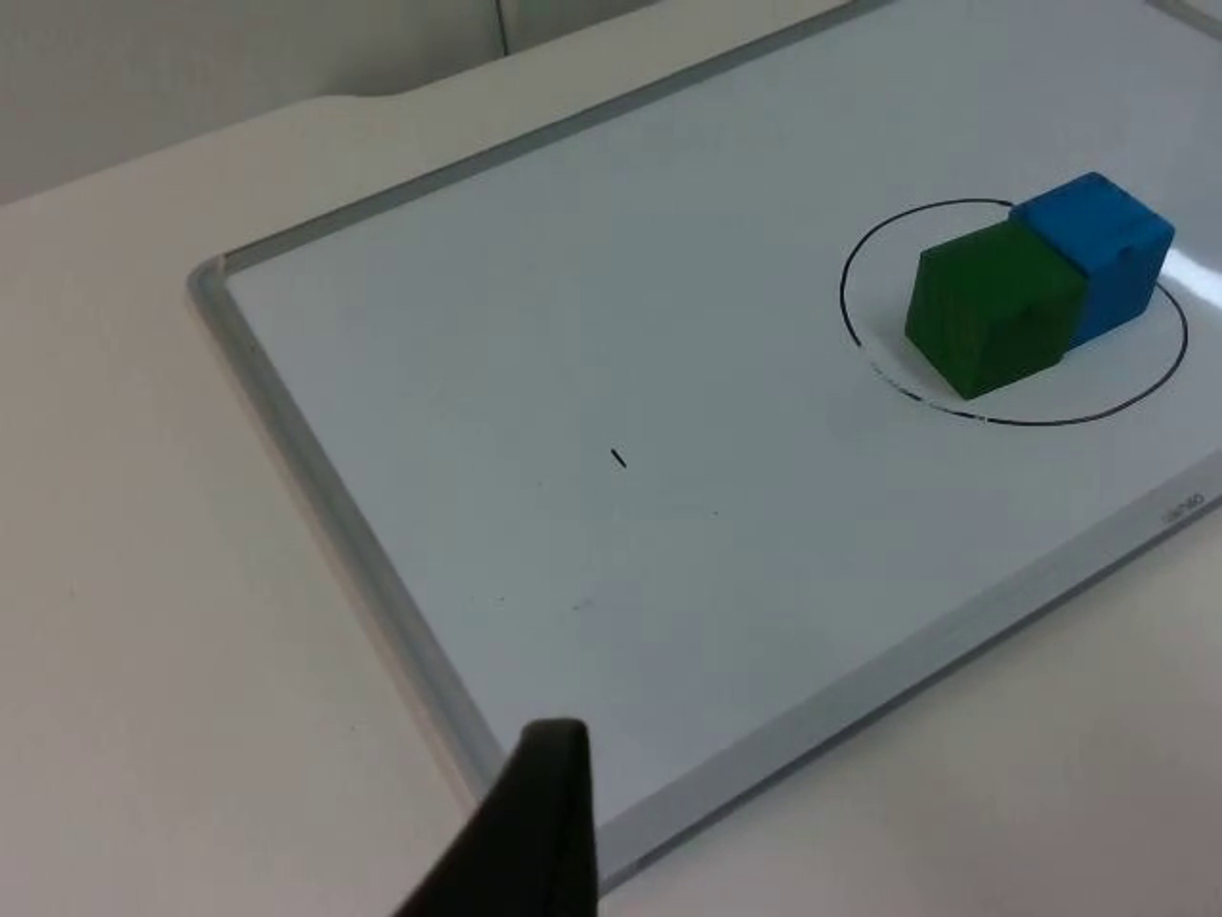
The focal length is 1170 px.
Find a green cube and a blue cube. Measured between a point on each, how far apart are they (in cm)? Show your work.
Green cube: pixel (995, 314), depth ≈ 47.9 cm
Blue cube: pixel (1089, 218), depth ≈ 50.8 cm
Difference in the image plane ≈ 6.7 cm
Depth difference = 50.8 - 47.9 = 2.9 cm
Distance = √(difference in the image plane² + depth difference²) = √(6.7² + 2.9²) = 7.3 cm
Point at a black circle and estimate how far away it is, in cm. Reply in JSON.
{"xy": [1110, 411], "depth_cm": 50.5}
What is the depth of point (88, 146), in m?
0.677
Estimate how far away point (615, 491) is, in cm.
49.5
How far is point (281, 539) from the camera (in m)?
0.493
